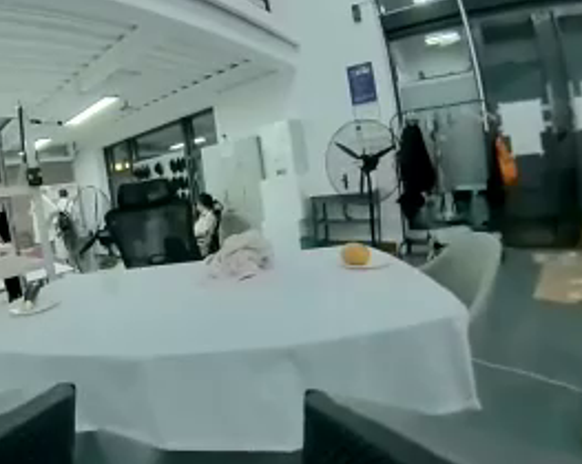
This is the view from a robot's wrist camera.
pixel (167, 56) depth (from camera) - 3.5 m
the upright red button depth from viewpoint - can't see any upright red button
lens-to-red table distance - no red table in view
